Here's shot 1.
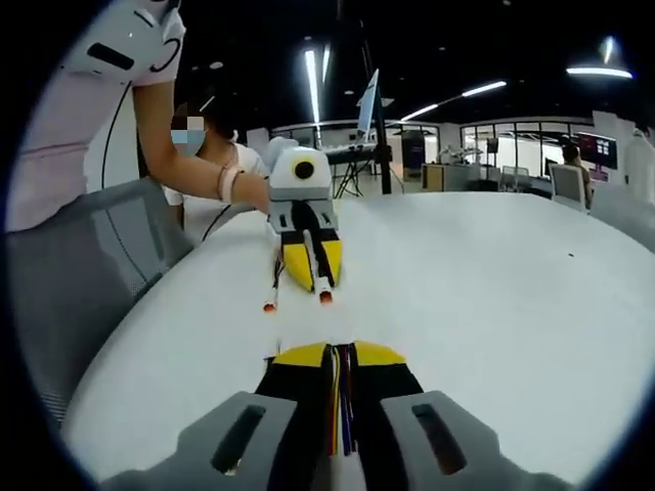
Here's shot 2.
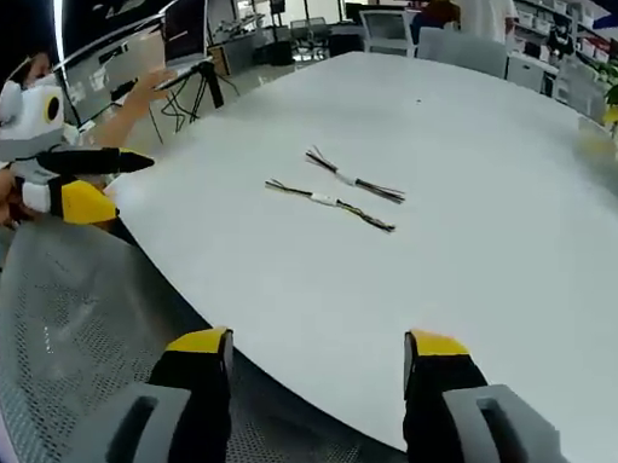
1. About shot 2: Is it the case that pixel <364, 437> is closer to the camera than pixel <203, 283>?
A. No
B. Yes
B
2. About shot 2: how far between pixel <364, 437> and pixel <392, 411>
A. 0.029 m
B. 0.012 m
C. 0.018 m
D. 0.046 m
A
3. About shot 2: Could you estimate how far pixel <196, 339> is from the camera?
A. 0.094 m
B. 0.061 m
A
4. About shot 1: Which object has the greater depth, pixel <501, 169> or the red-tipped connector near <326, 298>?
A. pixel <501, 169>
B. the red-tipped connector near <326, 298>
A
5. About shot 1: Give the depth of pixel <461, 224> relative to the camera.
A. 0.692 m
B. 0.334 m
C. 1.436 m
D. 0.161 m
B
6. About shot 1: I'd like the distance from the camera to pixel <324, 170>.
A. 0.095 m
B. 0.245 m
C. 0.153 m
B
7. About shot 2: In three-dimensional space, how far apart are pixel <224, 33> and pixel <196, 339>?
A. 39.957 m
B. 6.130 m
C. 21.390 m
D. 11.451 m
B
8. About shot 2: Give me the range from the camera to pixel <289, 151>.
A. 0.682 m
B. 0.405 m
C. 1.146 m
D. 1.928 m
B
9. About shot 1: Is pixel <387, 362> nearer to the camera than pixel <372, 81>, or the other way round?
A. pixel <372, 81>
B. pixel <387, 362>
B
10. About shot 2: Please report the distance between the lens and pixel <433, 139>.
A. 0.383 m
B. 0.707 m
A
